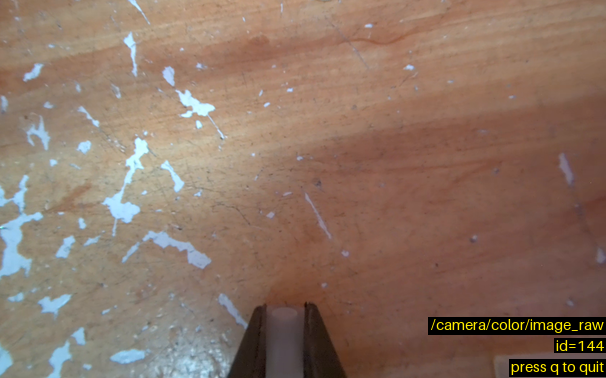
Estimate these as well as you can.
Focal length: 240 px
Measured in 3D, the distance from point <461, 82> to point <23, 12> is 22.6 centimetres.
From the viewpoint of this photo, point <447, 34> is 11.5 centimetres away.
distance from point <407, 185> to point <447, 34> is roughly 7.0 centimetres
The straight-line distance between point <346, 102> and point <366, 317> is 8.6 centimetres.
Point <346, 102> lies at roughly 11.1 centimetres from the camera.
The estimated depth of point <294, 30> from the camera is 11.5 centimetres.
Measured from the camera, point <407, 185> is 10.7 centimetres away.
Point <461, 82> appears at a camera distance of 11.3 centimetres.
